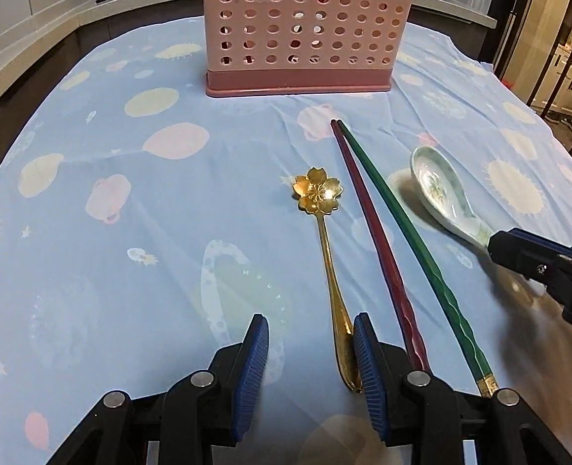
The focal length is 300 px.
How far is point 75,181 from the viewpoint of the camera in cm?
17.9

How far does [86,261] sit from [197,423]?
125 mm

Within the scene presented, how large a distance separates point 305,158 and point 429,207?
0.09 meters

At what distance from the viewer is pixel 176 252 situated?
0.490 ft

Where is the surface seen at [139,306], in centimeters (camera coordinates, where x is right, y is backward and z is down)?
(-7.1, -13.0, 3.5)

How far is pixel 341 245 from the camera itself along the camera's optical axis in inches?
6.16

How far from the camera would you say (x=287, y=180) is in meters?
0.18

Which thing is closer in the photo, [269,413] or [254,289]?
[269,413]

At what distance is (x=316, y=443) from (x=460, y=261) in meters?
0.12

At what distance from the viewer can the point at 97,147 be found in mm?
201

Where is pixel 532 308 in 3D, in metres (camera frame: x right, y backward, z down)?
(0.148, -0.135, 0.045)

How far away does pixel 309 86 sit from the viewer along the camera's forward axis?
255mm

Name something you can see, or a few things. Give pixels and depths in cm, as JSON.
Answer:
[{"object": "gold flower-bowled spoon", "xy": [326, 238], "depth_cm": 15.9}]

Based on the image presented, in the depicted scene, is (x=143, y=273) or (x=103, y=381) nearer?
(x=103, y=381)

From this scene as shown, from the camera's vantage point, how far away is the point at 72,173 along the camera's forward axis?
0.603 feet

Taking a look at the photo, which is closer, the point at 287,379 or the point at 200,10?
the point at 287,379

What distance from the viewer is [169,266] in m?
0.14

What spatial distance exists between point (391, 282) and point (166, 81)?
11.09 inches
